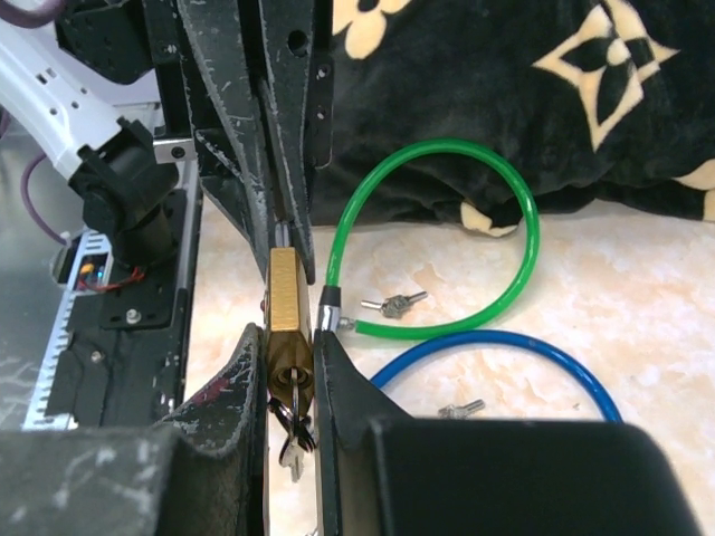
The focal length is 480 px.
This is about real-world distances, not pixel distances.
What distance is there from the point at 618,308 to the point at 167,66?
46.6 centimetres

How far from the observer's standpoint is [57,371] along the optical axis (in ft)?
1.374

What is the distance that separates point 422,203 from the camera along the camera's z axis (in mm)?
536

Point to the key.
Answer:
(295,404)

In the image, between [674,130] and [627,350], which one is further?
[674,130]

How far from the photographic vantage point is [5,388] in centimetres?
40.6

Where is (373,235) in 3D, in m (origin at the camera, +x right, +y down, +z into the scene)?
(0.017, -0.037, 0.549)

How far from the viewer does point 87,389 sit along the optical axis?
40.9 cm

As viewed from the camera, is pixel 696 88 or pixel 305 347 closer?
pixel 305 347

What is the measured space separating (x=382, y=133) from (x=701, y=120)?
12.15 inches

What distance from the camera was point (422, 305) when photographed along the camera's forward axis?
489mm

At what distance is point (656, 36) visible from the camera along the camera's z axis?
0.474 metres

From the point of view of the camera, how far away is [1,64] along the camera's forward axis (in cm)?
35.2

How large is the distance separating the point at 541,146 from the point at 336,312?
10.34 inches

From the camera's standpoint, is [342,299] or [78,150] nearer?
[78,150]

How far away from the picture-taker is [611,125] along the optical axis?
485 mm

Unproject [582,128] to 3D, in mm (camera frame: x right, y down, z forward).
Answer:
(217, -135, 489)

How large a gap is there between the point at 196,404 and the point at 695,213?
64.0 centimetres
